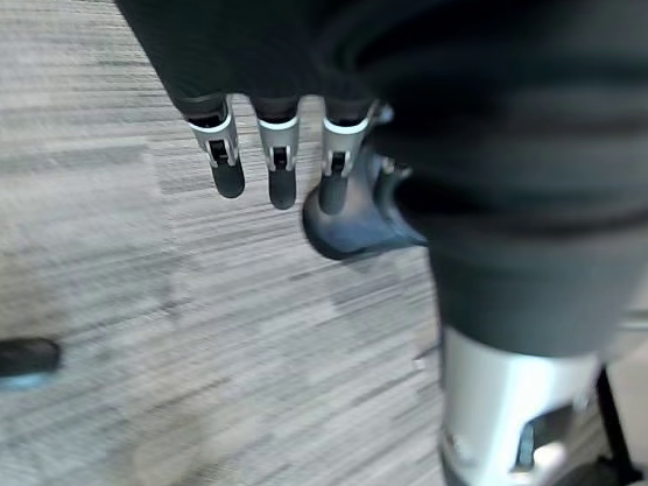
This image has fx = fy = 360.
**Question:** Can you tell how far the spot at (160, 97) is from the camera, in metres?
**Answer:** 0.615 m

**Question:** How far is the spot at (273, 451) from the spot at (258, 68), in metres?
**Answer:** 0.653 m

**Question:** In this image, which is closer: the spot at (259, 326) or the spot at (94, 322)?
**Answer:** The spot at (94, 322)

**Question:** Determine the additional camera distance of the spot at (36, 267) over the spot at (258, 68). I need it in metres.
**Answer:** 0.430 m

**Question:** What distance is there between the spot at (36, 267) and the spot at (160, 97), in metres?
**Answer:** 0.314 m

